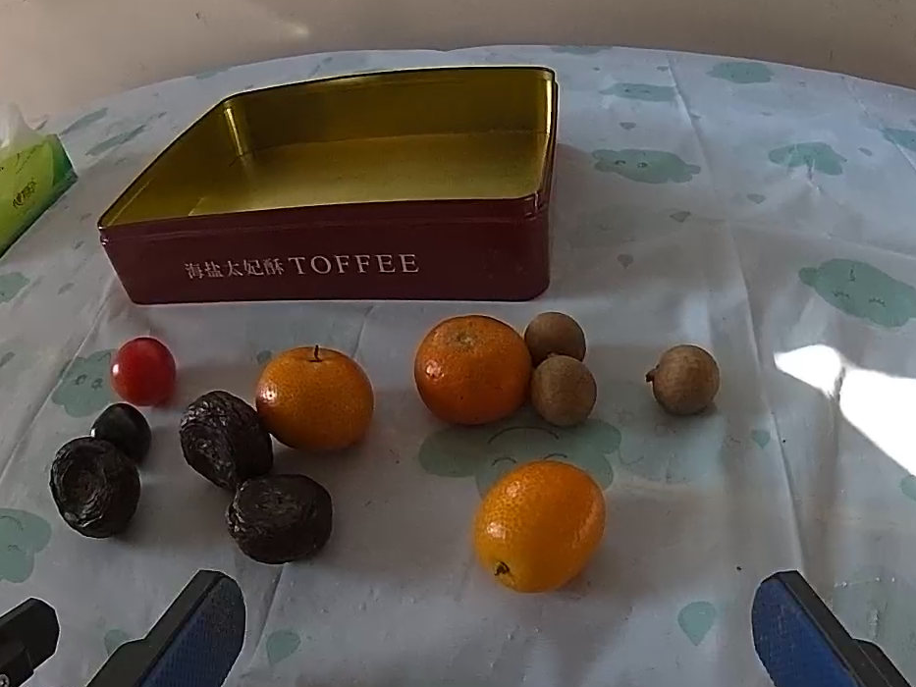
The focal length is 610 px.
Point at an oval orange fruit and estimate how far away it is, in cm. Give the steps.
Location: (314, 393)
Endpoints: (314, 346), (314, 450)
Size in the image = 450 - 346 = 104 px
True size: about 3.6 cm
Depth = focal length * true size / size in the image = 610 * 3.6 / 104 = 21.1 cm
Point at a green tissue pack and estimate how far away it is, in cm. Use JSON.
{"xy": [20, 171], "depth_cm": 36.4}
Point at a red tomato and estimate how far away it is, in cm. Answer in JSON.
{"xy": [145, 366], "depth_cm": 22.6}
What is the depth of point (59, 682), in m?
0.156
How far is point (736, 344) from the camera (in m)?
0.239
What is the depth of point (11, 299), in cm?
31.4
